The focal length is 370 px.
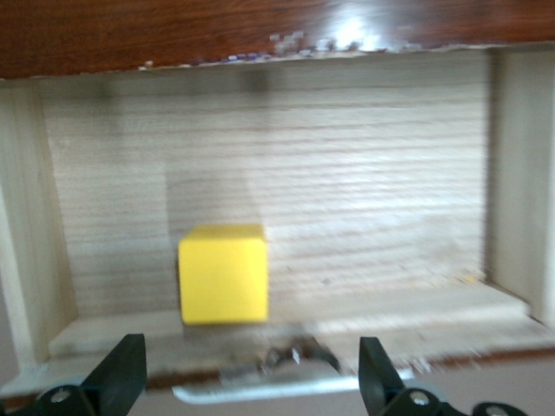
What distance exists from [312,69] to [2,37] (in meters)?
0.166

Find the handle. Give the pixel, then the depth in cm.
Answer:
[288, 385], 22.0 cm

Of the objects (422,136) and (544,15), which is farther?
(422,136)

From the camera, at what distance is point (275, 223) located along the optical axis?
252mm

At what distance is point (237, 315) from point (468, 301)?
0.509 ft

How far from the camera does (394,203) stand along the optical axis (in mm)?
254

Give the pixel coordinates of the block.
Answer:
(223, 274)

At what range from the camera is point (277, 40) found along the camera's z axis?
16.0 centimetres

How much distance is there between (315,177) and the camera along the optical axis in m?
0.250

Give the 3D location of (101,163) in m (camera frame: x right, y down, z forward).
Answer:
(-0.117, -0.029, 0.241)

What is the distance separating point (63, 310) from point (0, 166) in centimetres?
9.9

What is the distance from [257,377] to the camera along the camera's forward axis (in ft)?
0.673

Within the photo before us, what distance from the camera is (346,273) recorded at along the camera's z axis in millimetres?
258

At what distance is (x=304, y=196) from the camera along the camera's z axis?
0.250 m

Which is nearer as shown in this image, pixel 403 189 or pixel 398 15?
pixel 398 15

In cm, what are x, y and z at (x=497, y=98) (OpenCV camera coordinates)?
(15.2, -7.6, 24.9)

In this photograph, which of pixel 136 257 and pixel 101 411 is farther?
pixel 136 257

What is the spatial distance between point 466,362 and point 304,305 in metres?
0.102

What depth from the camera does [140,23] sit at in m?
0.156
